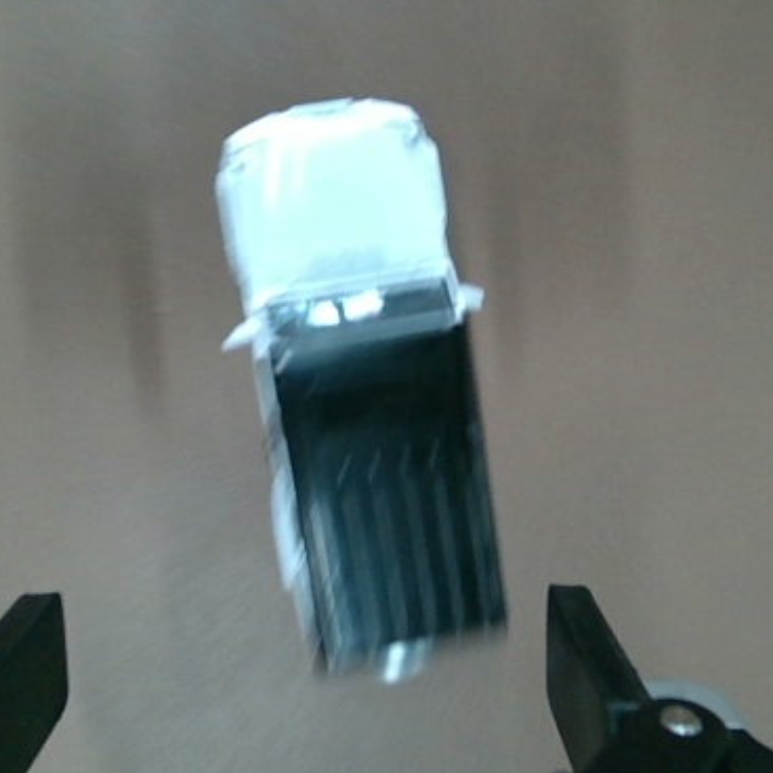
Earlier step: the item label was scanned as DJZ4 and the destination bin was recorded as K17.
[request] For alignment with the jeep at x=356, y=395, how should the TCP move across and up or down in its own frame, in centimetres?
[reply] right by 0.9, up by 4.8
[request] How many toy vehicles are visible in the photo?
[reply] There is one toy vehicle visible.
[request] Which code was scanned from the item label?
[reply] DJZ4
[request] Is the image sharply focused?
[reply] No, the image is noticeably blurry.
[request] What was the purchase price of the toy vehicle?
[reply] The purchase price cannot be determined from the photo.
